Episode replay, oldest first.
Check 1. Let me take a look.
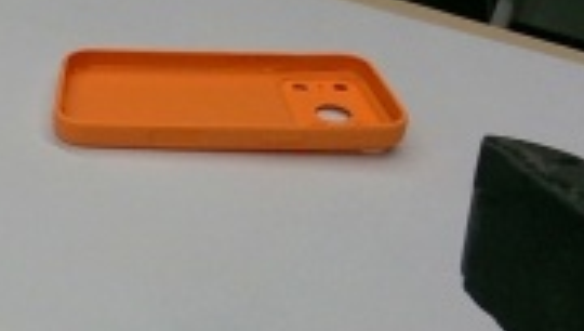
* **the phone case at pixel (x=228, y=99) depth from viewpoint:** 34 cm
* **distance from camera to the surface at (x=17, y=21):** 38 cm
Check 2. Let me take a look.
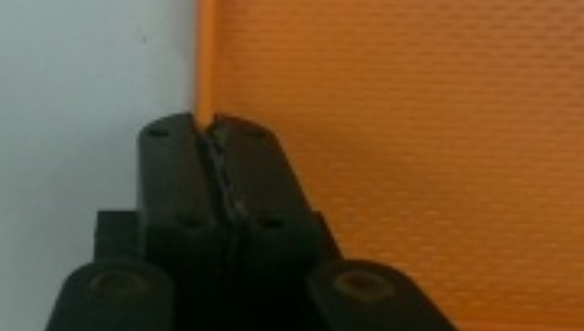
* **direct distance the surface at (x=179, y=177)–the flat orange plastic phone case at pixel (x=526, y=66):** 6 cm
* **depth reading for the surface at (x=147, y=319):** 6 cm
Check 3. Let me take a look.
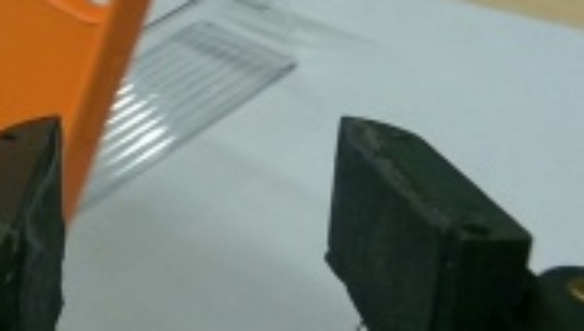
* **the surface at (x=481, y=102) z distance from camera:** 37 cm
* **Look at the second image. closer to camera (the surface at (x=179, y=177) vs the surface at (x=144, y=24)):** the surface at (x=179, y=177)
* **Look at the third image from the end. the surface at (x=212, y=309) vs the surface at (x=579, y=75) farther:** the surface at (x=579, y=75)
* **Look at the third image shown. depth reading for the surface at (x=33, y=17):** 14 cm
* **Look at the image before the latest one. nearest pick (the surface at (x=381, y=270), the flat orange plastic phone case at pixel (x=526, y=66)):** the surface at (x=381, y=270)
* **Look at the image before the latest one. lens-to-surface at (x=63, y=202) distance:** 11 cm
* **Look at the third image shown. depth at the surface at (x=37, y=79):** 14 cm
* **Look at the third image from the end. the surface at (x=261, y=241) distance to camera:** 25 cm
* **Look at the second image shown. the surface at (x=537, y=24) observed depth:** 11 cm
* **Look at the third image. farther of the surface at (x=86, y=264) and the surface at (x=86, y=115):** the surface at (x=86, y=264)
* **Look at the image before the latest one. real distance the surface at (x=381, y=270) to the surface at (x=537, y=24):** 6 cm
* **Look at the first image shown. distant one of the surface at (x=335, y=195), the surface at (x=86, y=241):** the surface at (x=335, y=195)
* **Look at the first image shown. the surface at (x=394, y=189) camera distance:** 30 cm
